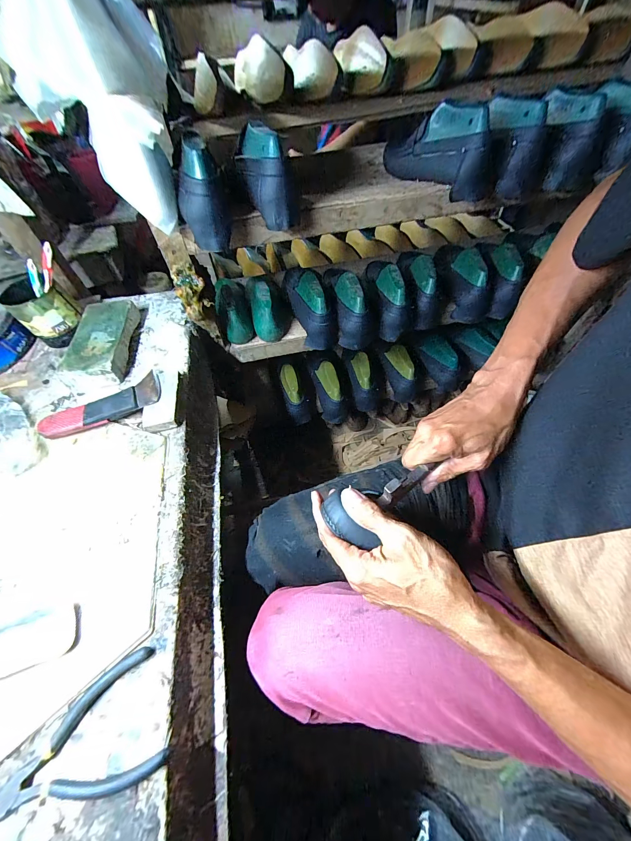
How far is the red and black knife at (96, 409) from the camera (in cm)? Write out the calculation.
Edge pixels: (41, 436), (160, 385)
True size across the view ≈ 20.3 cm
Apparent size = √((160 - 41)² + (436 - 385)²) = 129 px
Focal length ≈ 300 px
Distance = focal length × true size / apparent size = 300 × 20.3 / 129 = 47.2 cm
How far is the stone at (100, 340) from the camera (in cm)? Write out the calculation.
Edge pixels: (113, 299), (94, 376)
True size across the view ≈ 14.3 cm
Apparent size = √((113 - 94)² + (376 - 299)²) = 79 px
Distance = focal length × true size / apparent size = 300 × 14.3 / 79 = 54.3 cm
